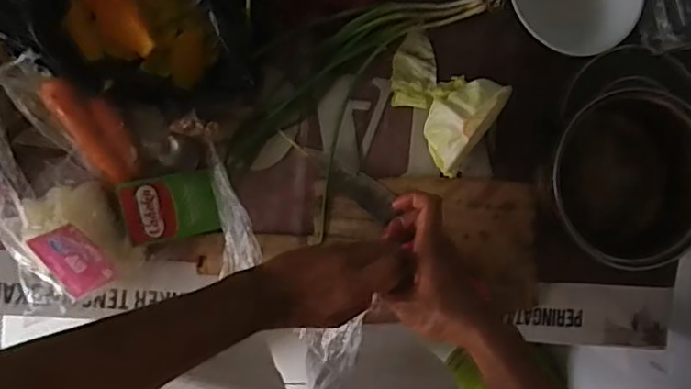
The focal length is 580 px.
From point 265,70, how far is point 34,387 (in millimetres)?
376

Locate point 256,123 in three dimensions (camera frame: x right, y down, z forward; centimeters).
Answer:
(-9.0, -7.6, 64.8)

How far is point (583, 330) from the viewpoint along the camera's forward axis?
0.658 metres

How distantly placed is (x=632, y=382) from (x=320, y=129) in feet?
2.080

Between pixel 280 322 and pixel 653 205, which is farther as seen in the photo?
pixel 653 205

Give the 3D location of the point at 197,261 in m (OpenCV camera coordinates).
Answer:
(-0.150, 0.070, 0.650)

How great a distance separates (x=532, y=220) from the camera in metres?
0.657

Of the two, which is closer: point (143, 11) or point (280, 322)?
point (280, 322)

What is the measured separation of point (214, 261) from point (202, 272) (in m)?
0.016

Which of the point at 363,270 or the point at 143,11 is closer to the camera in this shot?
the point at 363,270

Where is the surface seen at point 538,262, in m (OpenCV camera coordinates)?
(0.228, 0.081, 0.658)

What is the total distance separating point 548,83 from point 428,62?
5.59 inches

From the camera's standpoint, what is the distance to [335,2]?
0.623 meters

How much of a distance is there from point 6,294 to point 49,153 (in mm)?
151

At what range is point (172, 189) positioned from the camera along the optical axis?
0.634 m

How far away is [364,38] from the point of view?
2.069 feet

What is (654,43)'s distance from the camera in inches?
25.03

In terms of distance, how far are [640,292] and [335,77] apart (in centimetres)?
44.5

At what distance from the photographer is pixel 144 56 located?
628 millimetres

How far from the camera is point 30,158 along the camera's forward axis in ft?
2.096

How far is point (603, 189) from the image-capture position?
65.4cm
